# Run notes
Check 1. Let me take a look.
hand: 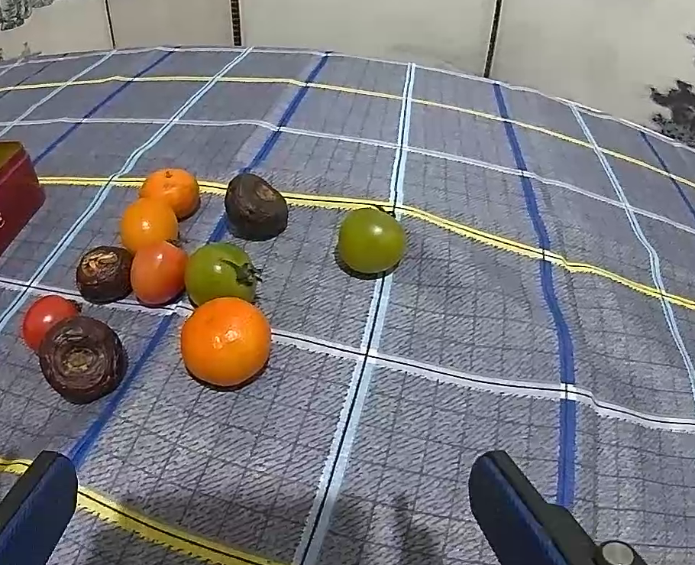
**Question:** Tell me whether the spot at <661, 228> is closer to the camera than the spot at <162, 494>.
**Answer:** No.

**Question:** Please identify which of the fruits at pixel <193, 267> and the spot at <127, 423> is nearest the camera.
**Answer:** The spot at <127, 423>.

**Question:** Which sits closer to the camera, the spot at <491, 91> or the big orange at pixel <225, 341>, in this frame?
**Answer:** The big orange at pixel <225, 341>.

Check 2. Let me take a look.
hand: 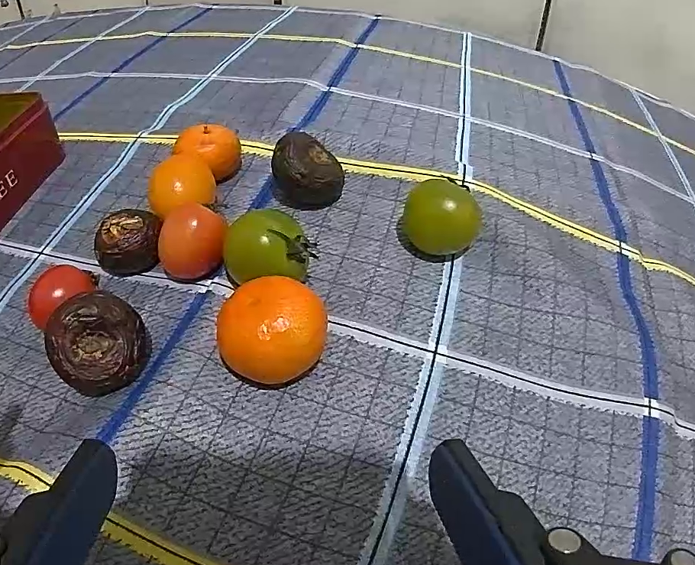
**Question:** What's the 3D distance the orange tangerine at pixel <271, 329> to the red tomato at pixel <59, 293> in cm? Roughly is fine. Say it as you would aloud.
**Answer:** Nine centimetres.

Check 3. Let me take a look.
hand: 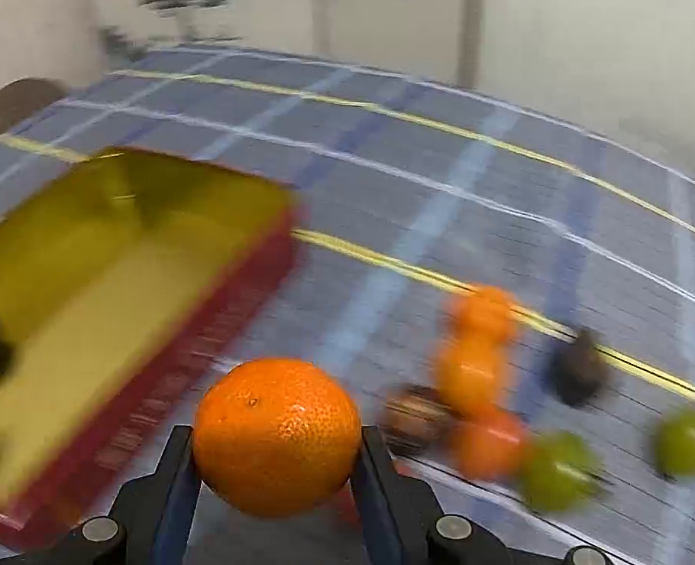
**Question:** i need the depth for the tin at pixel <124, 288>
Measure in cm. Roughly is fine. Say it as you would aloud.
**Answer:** Twenty-seven centimetres.

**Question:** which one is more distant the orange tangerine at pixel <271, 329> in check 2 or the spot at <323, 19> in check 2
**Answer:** The spot at <323, 19> in check 2.

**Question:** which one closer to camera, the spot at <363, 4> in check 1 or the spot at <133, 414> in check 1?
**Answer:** The spot at <133, 414> in check 1.

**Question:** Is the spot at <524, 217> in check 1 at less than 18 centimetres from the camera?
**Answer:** No.

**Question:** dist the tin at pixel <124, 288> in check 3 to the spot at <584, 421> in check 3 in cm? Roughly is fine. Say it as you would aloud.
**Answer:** Twenty-eight centimetres.

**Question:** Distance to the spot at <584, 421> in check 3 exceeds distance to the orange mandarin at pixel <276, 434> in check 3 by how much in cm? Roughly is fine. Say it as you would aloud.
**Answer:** Twelve centimetres.

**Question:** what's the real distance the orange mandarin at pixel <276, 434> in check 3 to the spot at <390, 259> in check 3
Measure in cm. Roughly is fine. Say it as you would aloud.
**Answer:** Twenty-one centimetres.

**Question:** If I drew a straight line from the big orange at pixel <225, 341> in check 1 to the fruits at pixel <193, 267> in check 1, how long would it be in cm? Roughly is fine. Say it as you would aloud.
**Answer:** Five centimetres.

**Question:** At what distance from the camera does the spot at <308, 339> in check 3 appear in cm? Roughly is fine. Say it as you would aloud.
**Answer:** Twenty-four centimetres.

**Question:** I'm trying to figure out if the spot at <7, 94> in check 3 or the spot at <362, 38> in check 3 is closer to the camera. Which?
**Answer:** The spot at <362, 38> in check 3.

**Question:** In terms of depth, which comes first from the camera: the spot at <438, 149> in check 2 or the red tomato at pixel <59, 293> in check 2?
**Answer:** The red tomato at pixel <59, 293> in check 2.

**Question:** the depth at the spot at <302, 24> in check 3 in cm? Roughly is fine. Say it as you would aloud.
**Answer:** One hundred eleven centimetres.

